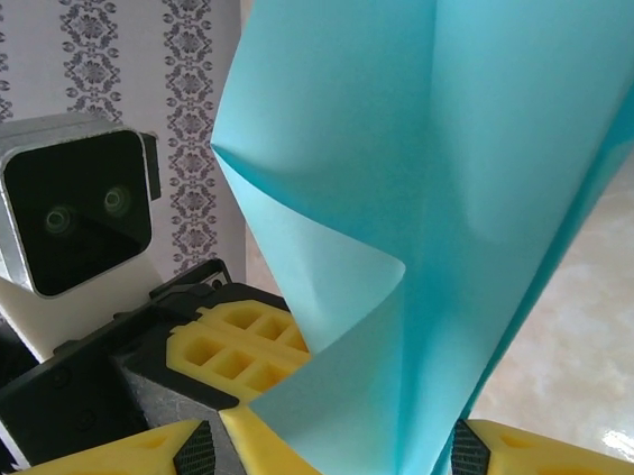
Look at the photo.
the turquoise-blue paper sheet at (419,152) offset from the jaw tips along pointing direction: 1.6 centimeters
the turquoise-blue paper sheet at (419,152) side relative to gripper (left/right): right
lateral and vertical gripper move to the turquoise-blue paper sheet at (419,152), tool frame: 1.6 centimeters right, 5.7 centimeters up
